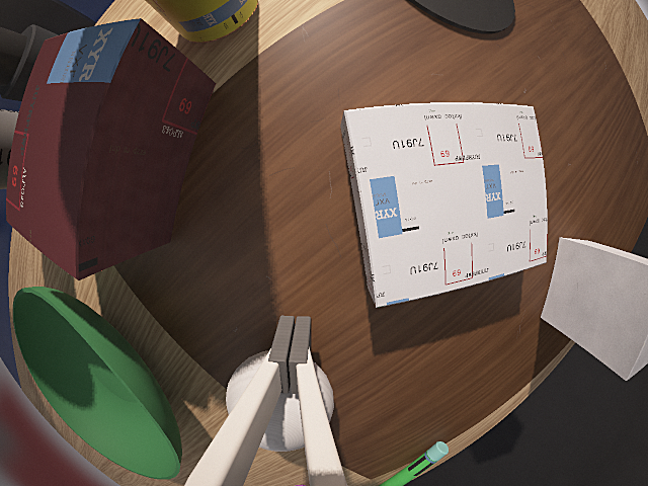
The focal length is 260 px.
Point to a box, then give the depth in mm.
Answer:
(446, 194), 101 mm

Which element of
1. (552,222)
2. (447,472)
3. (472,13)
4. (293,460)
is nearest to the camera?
(472,13)

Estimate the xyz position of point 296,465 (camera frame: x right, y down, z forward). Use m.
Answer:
(-0.026, 0.206, 0.177)

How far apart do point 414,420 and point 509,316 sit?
0.107 metres

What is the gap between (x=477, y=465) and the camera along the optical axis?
12.44 inches

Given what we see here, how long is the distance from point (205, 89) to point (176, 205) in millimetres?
65

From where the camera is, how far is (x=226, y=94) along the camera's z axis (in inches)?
4.63

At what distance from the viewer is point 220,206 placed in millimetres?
130

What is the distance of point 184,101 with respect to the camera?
0.097 m

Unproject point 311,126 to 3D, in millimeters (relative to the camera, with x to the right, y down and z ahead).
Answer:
(-6, -59, 122)

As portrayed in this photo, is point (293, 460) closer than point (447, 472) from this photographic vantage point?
Yes

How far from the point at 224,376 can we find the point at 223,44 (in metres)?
0.211

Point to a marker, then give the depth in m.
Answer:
[418,465], 0.163 m

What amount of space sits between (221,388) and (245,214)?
12.7cm

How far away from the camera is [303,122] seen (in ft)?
0.397

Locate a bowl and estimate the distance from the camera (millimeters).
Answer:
(96,382), 158 millimeters

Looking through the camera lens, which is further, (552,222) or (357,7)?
(552,222)

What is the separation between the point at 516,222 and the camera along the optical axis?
103 mm

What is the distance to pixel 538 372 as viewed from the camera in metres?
0.156

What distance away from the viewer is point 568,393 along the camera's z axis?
0.882ft
